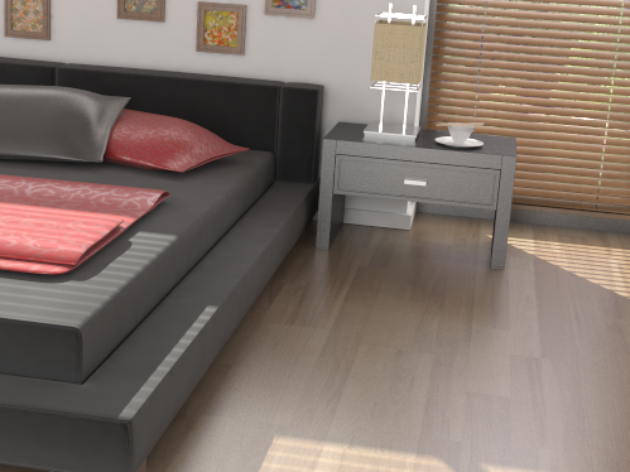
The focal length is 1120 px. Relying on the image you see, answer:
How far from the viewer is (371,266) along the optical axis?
4.04 metres

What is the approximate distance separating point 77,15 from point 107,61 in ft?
0.73

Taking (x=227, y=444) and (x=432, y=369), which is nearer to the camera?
(x=227, y=444)

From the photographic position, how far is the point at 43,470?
7.61ft

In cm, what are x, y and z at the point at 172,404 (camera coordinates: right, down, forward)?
(-32, 38, 253)

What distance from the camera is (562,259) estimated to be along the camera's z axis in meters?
4.29

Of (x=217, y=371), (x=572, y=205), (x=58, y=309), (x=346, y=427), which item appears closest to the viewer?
(x=58, y=309)

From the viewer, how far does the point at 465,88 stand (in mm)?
4672

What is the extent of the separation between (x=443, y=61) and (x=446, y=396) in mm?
2067

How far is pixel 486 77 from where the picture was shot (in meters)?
4.67

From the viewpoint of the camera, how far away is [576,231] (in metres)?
4.72

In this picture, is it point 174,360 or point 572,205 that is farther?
point 572,205

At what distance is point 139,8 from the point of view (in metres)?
4.53

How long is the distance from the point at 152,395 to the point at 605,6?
295 cm

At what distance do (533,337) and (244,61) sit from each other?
1765 millimetres

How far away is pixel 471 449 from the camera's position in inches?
105

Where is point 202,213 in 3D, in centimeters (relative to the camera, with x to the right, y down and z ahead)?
(-34, -7, 339)

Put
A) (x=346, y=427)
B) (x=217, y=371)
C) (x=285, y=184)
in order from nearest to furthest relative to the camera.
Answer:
(x=346, y=427)
(x=217, y=371)
(x=285, y=184)

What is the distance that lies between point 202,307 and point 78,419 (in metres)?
0.72

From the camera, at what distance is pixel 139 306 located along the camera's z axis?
278 cm

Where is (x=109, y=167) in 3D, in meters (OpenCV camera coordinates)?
(-0.72, -0.24, 3.92)

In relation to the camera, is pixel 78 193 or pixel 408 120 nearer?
pixel 78 193

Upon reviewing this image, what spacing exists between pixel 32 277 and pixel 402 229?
7.02 feet
